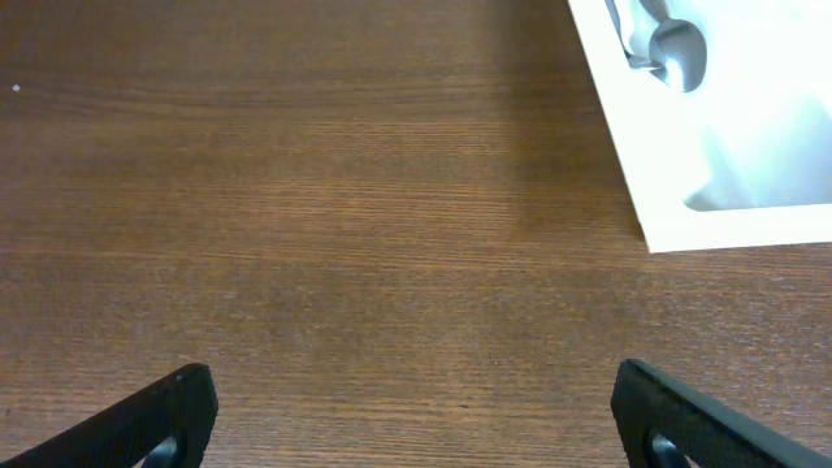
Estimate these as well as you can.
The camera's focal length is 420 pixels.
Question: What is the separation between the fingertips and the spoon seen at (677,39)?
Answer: 270 millimetres

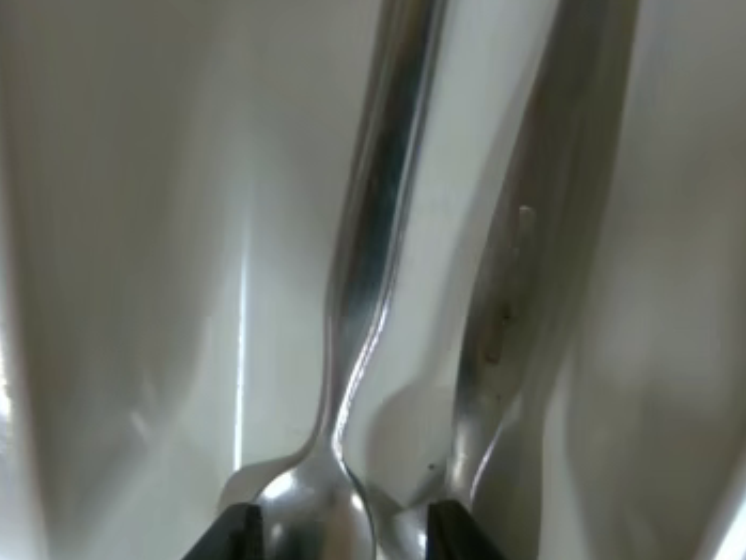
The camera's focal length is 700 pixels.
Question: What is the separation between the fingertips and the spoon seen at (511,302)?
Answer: 45 millimetres

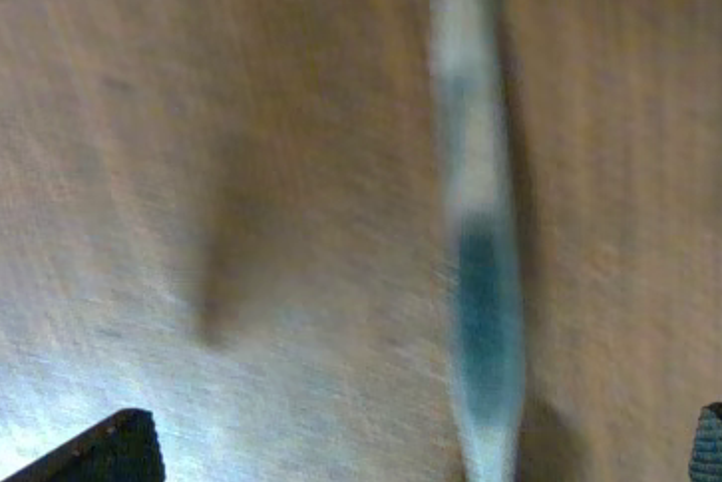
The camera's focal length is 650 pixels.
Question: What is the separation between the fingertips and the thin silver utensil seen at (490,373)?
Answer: 28 millimetres

